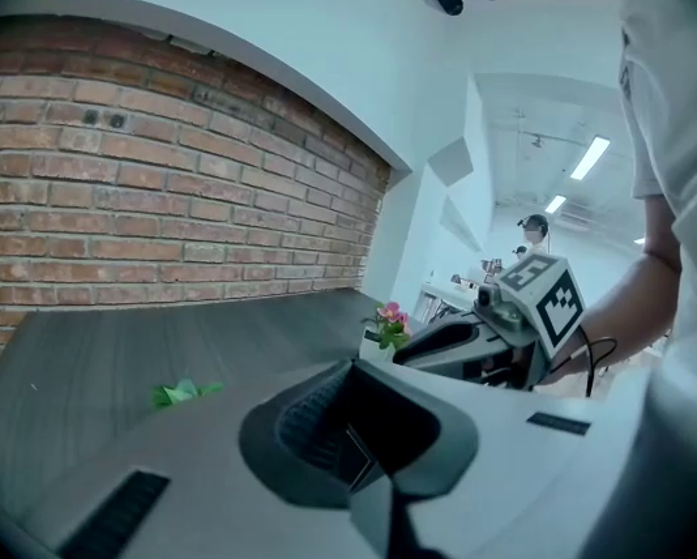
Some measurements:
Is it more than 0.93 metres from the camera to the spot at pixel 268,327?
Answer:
no
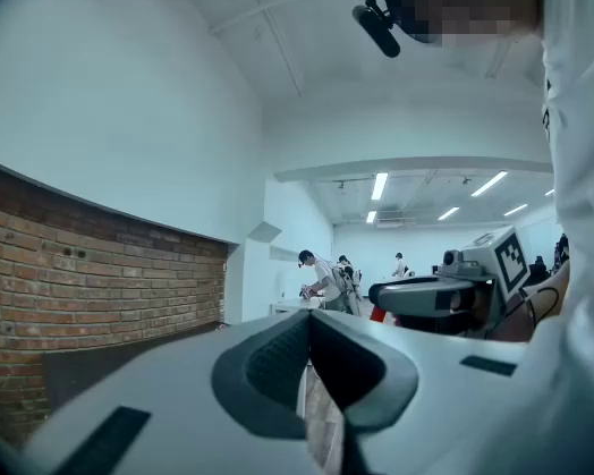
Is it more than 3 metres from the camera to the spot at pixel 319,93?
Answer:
no
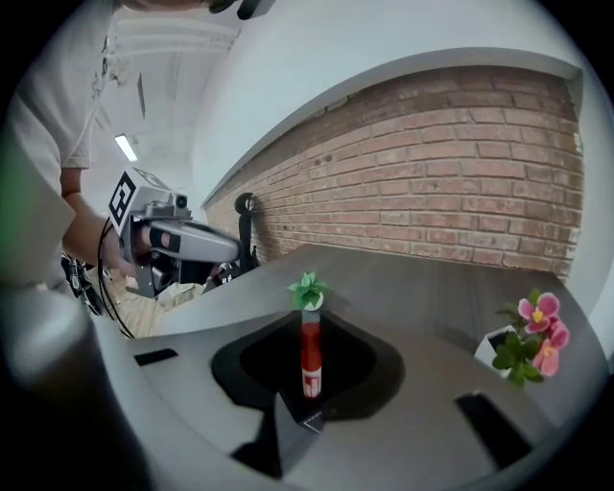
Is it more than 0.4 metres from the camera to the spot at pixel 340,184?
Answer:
yes
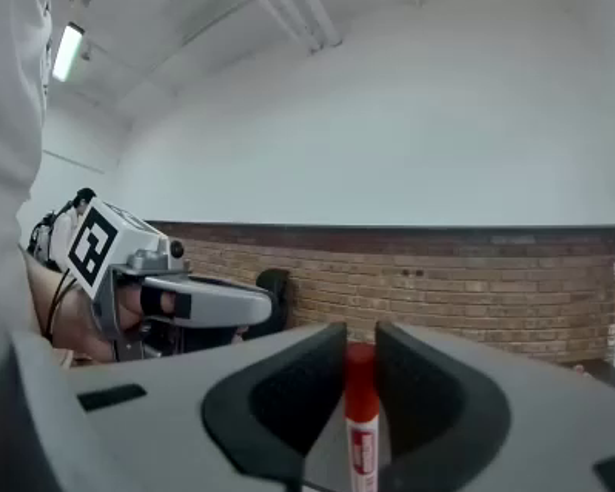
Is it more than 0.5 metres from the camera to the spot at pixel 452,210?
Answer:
yes
